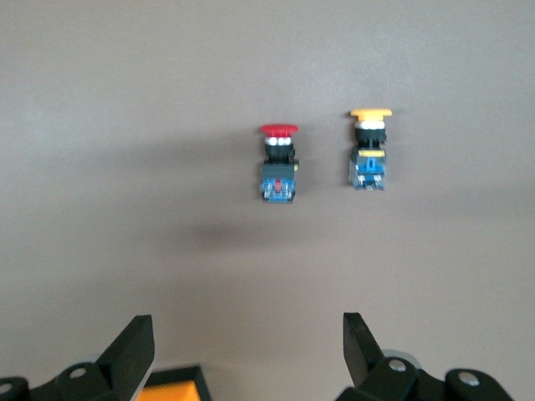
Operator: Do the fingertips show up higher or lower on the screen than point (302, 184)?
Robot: lower
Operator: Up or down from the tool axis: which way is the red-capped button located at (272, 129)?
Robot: up
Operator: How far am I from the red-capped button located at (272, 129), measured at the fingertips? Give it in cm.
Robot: 20.4
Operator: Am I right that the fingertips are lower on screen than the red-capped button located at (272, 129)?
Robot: yes
